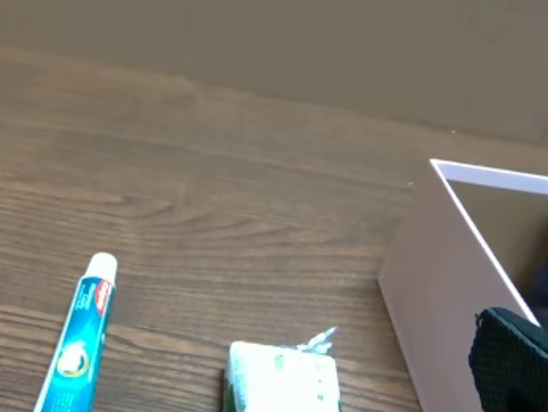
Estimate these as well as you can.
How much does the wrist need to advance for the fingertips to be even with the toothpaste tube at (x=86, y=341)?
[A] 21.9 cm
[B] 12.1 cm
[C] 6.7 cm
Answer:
B
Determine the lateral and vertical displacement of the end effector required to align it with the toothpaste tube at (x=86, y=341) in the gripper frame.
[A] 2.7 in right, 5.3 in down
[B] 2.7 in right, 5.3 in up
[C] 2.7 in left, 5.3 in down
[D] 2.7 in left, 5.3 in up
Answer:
C
